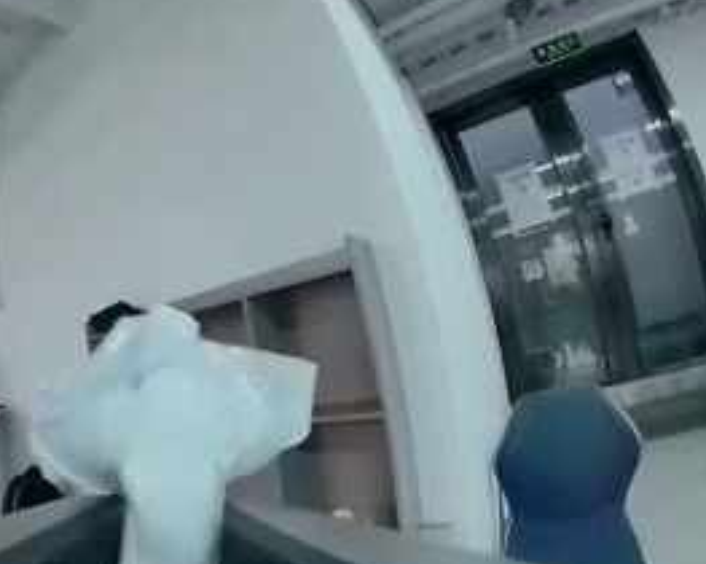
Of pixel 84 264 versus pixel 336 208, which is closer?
pixel 336 208

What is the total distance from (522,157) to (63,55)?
340.7cm

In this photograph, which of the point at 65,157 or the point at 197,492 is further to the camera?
the point at 65,157

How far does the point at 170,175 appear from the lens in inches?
44.38

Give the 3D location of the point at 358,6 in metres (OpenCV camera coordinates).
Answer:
(0.149, -1.589, 2.242)

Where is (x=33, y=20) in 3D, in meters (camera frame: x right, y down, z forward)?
(-1.438, -1.394, 1.379)

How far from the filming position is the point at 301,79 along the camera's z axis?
3.246ft

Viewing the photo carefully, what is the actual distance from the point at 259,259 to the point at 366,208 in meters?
0.295

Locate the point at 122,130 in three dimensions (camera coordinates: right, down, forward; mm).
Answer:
(-764, -558, 1210)

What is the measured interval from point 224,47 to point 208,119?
0.229 m

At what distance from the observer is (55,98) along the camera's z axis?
54.64 inches

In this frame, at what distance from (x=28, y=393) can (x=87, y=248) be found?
0.873m

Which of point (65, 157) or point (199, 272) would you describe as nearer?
point (199, 272)

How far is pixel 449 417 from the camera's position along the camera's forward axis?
34.18 inches

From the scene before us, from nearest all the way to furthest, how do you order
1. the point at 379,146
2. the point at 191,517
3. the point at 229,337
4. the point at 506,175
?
the point at 191,517
the point at 379,146
the point at 229,337
the point at 506,175

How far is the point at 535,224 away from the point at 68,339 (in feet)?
11.363

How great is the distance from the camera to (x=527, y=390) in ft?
11.479

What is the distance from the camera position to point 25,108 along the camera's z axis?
149.7 centimetres

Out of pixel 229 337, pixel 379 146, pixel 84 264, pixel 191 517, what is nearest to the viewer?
pixel 191 517

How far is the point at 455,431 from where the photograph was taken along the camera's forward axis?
0.864 meters

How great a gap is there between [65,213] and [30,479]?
3.780 ft

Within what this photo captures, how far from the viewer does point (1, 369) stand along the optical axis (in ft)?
5.061

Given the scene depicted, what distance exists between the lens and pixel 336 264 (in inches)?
33.63
